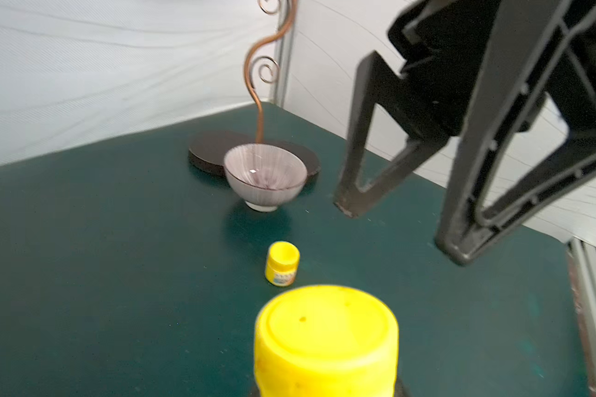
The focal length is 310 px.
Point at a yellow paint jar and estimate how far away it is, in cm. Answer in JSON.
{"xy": [325, 345], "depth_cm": 6.7}
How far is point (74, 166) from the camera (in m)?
0.413
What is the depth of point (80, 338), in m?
0.255
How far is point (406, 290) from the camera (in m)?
0.386
